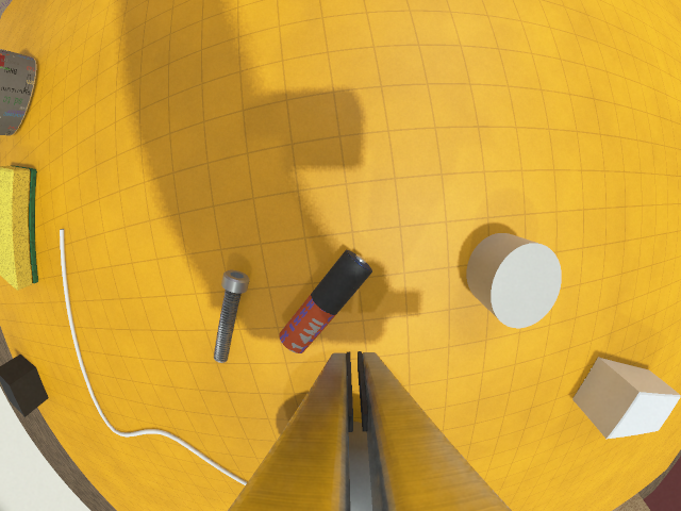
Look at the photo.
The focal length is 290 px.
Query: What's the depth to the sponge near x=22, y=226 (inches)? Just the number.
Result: 5
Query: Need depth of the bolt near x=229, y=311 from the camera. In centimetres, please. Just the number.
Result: 12
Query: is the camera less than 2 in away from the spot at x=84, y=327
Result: Nope.
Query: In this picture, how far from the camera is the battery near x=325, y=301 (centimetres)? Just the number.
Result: 11
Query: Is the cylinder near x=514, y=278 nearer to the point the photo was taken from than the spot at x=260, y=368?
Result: Yep.
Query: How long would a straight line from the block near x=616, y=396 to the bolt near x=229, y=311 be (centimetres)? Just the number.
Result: 23
